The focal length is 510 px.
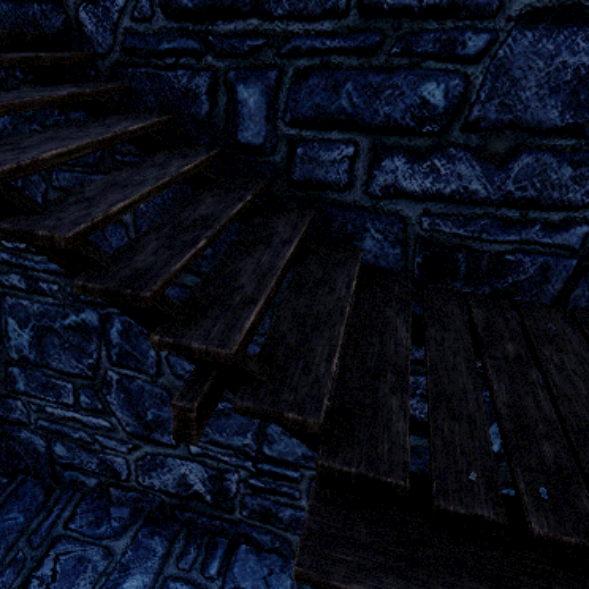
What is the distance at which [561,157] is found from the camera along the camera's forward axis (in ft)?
10.4

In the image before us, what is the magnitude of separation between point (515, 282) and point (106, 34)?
326 cm

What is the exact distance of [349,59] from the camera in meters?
3.13

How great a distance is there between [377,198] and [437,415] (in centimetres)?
163

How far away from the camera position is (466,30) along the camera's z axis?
2.96m

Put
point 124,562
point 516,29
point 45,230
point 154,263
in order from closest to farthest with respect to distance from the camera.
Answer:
point 45,230 → point 154,263 → point 516,29 → point 124,562

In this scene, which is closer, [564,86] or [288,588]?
[564,86]

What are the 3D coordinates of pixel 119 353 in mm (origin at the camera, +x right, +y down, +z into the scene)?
(-1639, 545, 4569)

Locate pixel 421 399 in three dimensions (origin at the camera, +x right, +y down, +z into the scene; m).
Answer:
(0.94, 0.79, 4.11)

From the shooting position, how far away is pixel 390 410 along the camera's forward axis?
2.32m

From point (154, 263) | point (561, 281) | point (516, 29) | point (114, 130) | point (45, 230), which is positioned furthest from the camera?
point (561, 281)

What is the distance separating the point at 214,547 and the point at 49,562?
1620 mm

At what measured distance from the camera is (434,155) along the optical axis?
3.30 meters

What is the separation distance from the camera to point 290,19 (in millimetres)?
3082

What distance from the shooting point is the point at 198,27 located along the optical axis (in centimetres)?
319

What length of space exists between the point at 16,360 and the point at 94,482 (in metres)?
1.61

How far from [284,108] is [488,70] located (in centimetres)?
122

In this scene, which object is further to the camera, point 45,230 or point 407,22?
point 407,22

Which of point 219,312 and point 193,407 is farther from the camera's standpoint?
point 219,312

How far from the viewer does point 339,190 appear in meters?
3.51

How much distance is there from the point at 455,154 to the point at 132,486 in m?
4.49

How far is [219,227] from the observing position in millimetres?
2540

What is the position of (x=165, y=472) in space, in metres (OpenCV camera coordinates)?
(-1.33, 1.79, 5.12)
